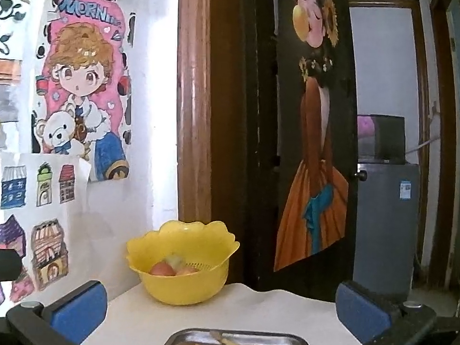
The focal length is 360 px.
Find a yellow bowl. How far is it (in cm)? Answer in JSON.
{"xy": [205, 247], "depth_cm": 73.9}
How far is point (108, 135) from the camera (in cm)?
64.6
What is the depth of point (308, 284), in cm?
127.2
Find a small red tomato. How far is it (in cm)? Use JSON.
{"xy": [165, 266], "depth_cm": 66.7}
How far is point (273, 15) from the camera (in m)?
0.989
